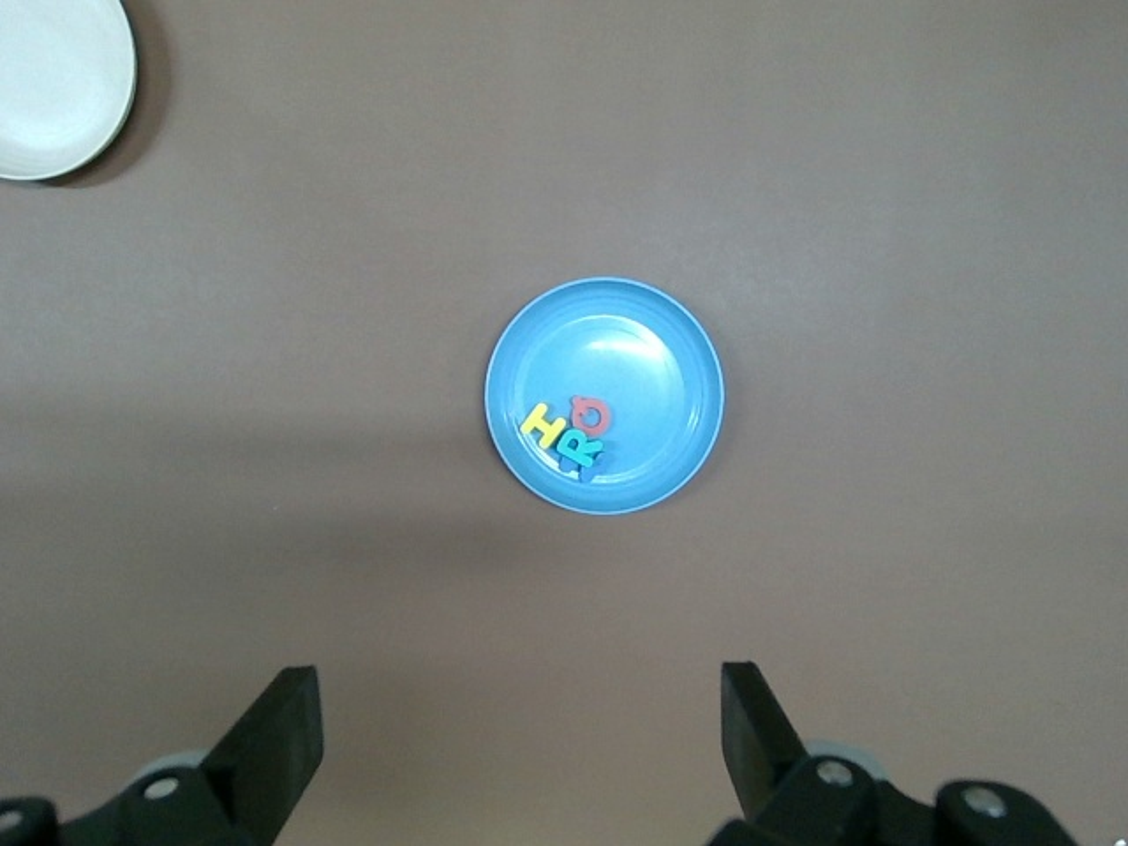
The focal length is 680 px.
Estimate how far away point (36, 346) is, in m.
0.60
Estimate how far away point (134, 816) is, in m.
0.10
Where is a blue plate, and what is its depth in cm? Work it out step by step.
Position in the image: (605, 383)
Edge pixels: (485, 396), (723, 396)
Size in pixels = 723 - 485 = 238 px
True size ≈ 19.7 cm
Distance from the camera = focal length × true size / size in pixels = 680 × 19.7 / 238 = 56.3 cm
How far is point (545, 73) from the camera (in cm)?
56.0
